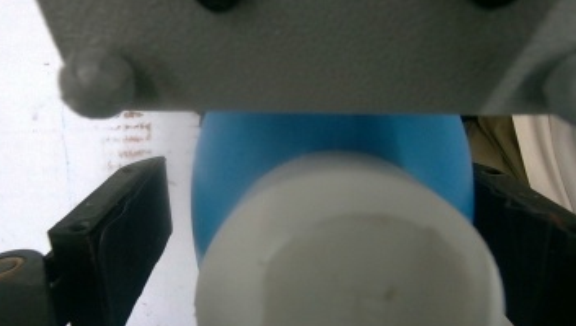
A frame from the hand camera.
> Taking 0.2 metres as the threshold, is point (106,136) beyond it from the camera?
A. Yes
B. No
A
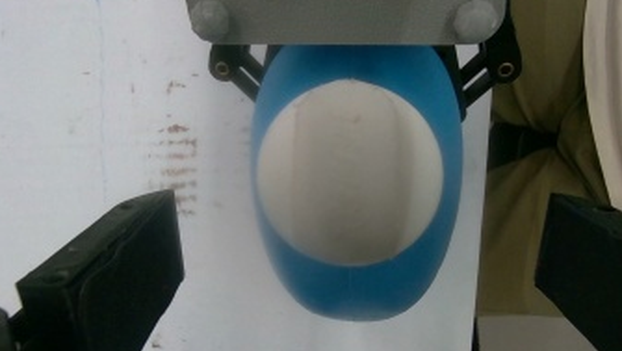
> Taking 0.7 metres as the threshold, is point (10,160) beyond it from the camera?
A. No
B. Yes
A
